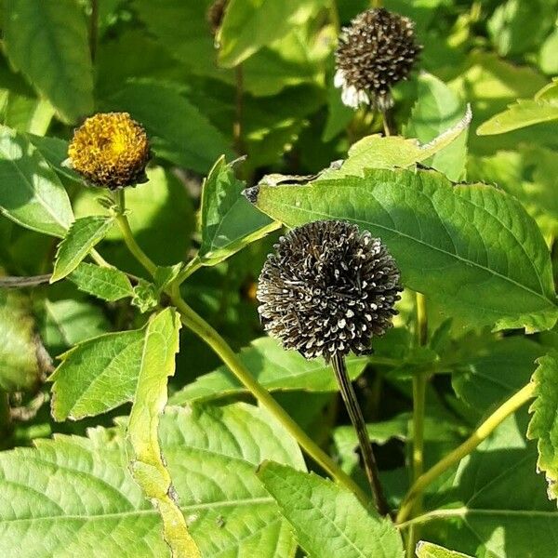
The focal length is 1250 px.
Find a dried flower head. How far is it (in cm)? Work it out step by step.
Pixel: (327, 289)
Edge pixels: (260, 317), (394, 263)
Size in pixels = sqrt((394 - 260)**2 + (317 - 263)**2) = 144 px
Actual size ~ 2.0 cm
Depth = focal length * actual size / size in pixels = 1250 * 2.0 / 144 = 17.4 cm
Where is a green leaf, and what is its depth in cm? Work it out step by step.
Pixel: (268, 373)
Edge pixels: (173, 395), (365, 362)
Size in pixels = sqrt((365 - 173)**2 + (395 - 362)**2) = 195 px
Actual size ~ 3.3 cm
Depth = focal length * actual size / size in pixels = 1250 * 3.3 / 195 = 21.2 cm
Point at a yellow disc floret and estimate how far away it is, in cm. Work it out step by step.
Pixel: (110, 150)
Edge pixels: (72, 139), (148, 160)
Size in pixels = sqrt((148 - 72)**2 + (160 - 139)**2) = 79 px
Actual size ~ 1.2 cm
Depth = focal length * actual size / size in pixels = 1250 * 1.2 / 79 = 19.0 cm
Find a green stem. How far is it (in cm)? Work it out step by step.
Pixel: (261, 392)
Edge pixels: (170, 294), (365, 504)
Size in pixels = sqrt((365 - 170)**2 + (504 - 294)**2) = 287 px
Actual size ~ 4.2 cm
Depth = focal length * actual size / size in pixels = 1250 * 4.2 / 287 = 18.3 cm
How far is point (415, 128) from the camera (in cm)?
21.5
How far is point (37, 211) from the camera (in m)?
0.190
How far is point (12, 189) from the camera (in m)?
0.192
